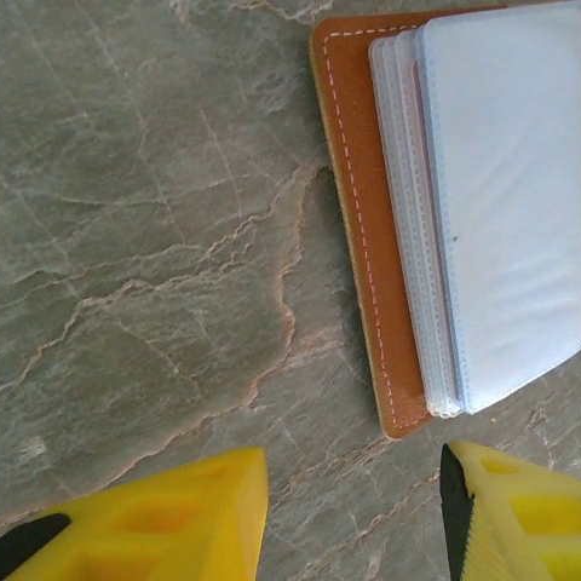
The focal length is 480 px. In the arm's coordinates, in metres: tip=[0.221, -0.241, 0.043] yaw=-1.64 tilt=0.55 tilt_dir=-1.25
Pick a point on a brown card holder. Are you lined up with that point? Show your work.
Brown card holder: at (356, 243)
Spot straight below the gripper: (291, 400)
Gap right in the picture ≈ 0.014 m
Gap up in the picture ≈ 0.040 m
Picture right, in the arm's axes = (cos(yaw), sin(yaw)) = (cos(-1.64), sin(-1.64)) = (-0.069, -0.998)
Picture up, in the arm's axes = (-sin(yaw), cos(yaw)) = (0.998, -0.069)
Move = gap right × picture right + gap up × picture up = 0.014 × (-0.069, -0.998) + 0.040 × (0.998, -0.069) = (0.039, -0.017) m
Target = tip + move = (0.221, -0.241) + (0.039, -0.017) = (0.260, -0.258) m
Distance to move = √(0.039² + (-0.017)²) = 0.043 m
Lined up (within 0.02 m)? 0.043 ≥ 0.02, so no
